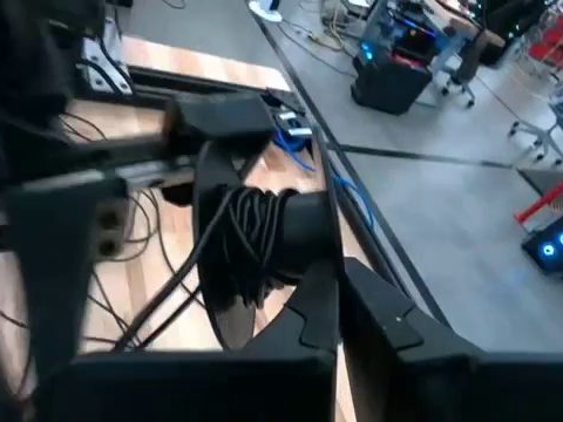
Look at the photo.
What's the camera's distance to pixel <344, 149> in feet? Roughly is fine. 8 ft
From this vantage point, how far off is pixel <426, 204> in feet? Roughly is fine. 8 ft
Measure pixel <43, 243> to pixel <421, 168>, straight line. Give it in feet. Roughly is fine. 9 ft
